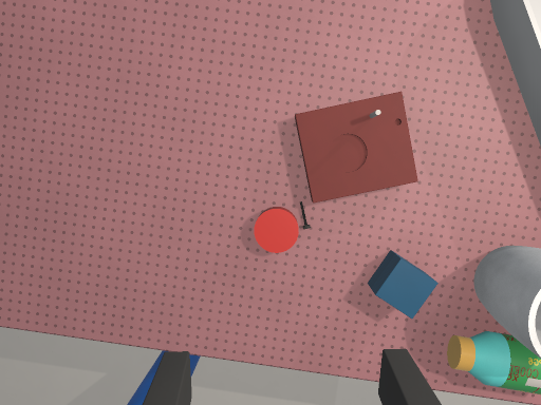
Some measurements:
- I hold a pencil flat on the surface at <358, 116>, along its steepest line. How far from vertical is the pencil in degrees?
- 90°
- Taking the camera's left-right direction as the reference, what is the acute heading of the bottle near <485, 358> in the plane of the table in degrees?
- 10°
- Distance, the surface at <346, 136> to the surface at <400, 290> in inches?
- 5.7 inches
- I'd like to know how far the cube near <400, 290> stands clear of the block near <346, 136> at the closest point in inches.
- 2.4 inches
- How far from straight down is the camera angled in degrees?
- 6°
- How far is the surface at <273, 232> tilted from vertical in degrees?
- 90°
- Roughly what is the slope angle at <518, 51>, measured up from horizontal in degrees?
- 90°
